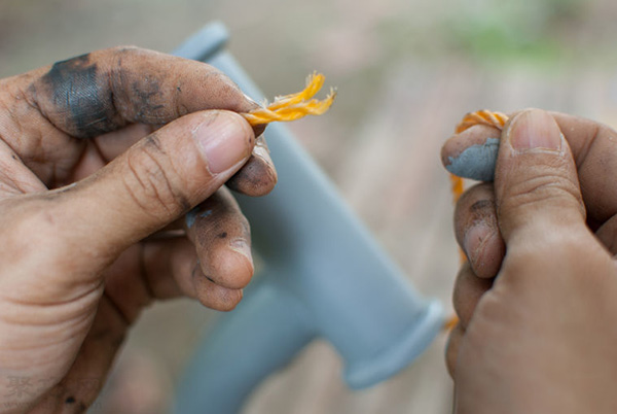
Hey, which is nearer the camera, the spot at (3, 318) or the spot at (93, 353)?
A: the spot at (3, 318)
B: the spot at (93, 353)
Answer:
A: the spot at (3, 318)
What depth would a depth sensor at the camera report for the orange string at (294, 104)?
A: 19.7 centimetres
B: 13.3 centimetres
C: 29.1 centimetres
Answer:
A: 19.7 centimetres
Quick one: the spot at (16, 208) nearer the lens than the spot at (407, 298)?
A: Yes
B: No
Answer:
A: Yes
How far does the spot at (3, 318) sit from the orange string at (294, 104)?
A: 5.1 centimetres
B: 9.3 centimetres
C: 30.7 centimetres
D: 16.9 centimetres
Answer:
B: 9.3 centimetres
